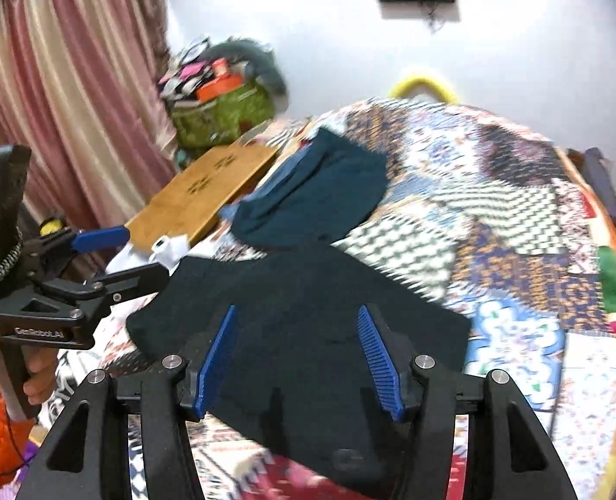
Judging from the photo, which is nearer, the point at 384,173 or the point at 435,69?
the point at 384,173

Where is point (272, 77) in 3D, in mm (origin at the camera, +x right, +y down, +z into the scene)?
(-208, -1056, 1385)

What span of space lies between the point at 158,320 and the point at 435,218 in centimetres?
42.5

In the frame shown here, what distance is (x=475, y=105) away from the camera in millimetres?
1065

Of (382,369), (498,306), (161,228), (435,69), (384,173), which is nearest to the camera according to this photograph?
(382,369)

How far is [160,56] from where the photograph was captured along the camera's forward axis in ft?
4.325

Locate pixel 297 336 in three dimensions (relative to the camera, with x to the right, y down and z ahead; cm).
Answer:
(-1.0, 8.1, 24.4)

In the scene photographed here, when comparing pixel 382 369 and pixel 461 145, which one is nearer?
pixel 382 369

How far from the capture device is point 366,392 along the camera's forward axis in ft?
0.639

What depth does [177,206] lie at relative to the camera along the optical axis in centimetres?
70.5

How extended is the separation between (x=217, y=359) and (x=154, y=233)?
0.685 m

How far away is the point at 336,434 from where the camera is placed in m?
0.168

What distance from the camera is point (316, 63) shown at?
4.269ft

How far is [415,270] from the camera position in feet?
1.042

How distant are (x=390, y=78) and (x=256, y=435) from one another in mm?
1567

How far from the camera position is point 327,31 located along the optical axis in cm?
111.2

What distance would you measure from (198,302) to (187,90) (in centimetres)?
147.0

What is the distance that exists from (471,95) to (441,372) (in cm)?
152.3

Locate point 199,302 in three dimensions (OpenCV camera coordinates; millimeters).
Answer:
(-144, 71, 335)

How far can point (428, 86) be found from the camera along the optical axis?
110.9 cm

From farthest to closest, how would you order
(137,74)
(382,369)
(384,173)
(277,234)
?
(137,74) → (384,173) → (277,234) → (382,369)

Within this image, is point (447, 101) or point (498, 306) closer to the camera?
point (498, 306)

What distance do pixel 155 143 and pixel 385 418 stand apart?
1.875 m
